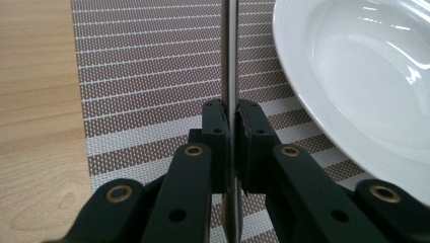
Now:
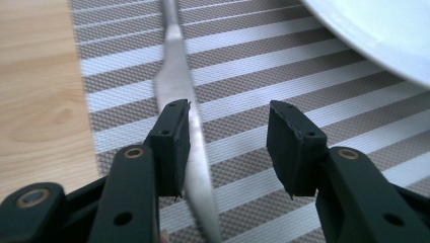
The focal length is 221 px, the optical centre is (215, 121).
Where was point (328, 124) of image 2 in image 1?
hidden
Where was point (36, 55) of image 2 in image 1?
[43, 131]
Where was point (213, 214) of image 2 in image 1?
out of view
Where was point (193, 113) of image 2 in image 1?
hidden
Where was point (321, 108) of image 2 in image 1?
hidden
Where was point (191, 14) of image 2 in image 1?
[196, 90]
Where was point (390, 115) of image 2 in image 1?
hidden
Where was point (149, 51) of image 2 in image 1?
[154, 129]
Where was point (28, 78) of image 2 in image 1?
[35, 157]
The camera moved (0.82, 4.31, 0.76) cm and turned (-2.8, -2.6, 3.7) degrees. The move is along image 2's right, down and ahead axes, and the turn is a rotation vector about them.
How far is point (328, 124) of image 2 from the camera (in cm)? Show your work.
In image 1: hidden, so can't triangulate
Depth by eye ≈ 12.9 cm
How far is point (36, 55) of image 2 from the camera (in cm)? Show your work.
In image 1: (43, 131)
Lens distortion: small
Without the rotation = (43, 131) rotated by (2.8, 2.6, -3.7) degrees = (60, 130)
Parallax in y = 130 - 55 = 75 px
Pixels from centre = 130 - 121 = 9 px
Depth = (focal length * move down - pixels from centre * move ahead) / parallax = (221 * 4.31 - 9 * 0.76) / 75 = (952.51 - 6.84) / 75 = 945.67 / 75 = 12.6 cm
